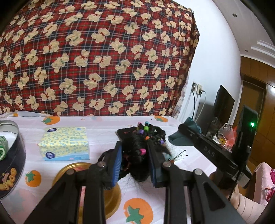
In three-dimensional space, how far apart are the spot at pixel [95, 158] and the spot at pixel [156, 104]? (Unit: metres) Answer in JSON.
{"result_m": 0.499}
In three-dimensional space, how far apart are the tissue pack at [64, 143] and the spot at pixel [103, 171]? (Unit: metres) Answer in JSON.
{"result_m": 0.181}
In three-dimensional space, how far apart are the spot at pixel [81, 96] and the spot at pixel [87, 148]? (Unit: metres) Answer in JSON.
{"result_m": 0.284}
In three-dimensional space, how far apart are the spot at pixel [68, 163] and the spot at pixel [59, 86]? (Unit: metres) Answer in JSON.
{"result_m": 0.323}
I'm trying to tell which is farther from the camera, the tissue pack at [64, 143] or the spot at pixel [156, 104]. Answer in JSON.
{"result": "spot at pixel [156, 104]"}
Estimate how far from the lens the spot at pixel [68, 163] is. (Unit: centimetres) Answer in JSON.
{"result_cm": 20.1}
